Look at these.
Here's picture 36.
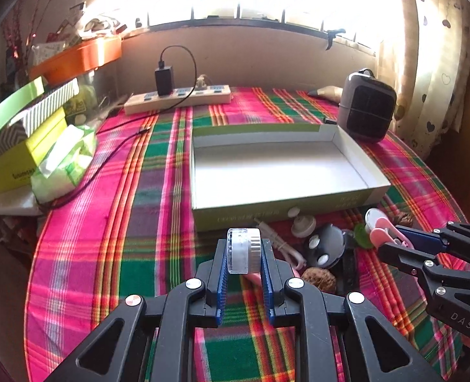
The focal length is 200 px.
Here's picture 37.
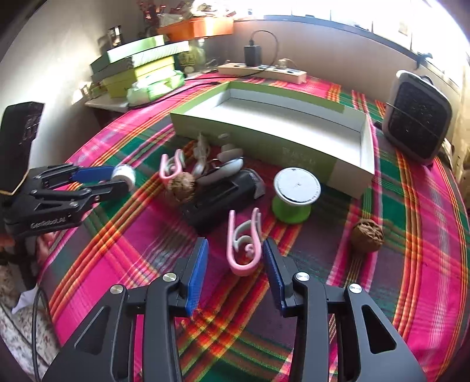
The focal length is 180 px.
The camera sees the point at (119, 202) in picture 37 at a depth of 16.7 cm.
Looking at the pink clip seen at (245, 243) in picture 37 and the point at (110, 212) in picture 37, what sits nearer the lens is the pink clip seen at (245, 243) in picture 37.
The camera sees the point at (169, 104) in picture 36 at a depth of 40.1 cm.
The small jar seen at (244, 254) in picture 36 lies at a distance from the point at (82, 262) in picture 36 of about 17.9 cm.
